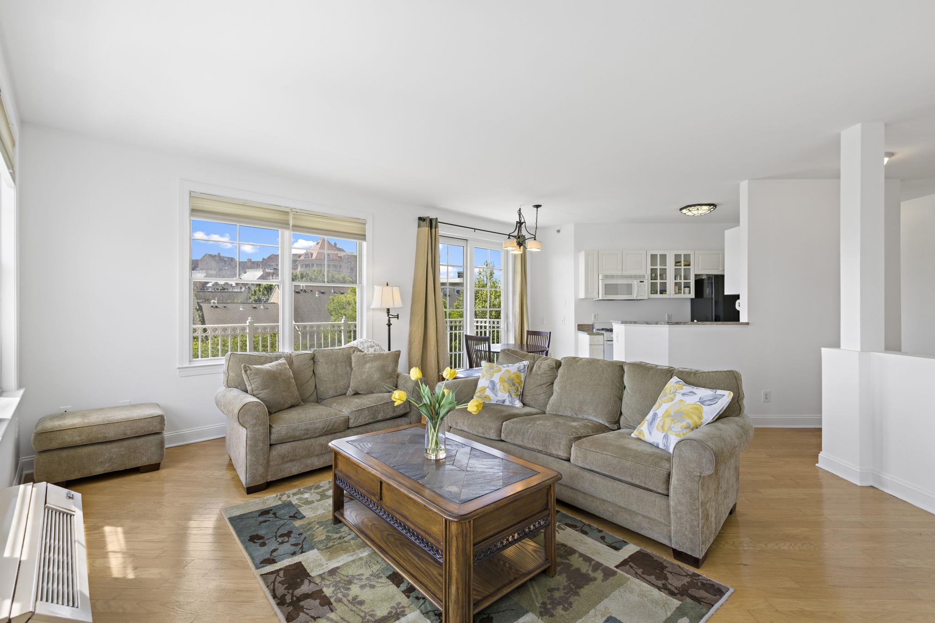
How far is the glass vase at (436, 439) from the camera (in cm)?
229.9
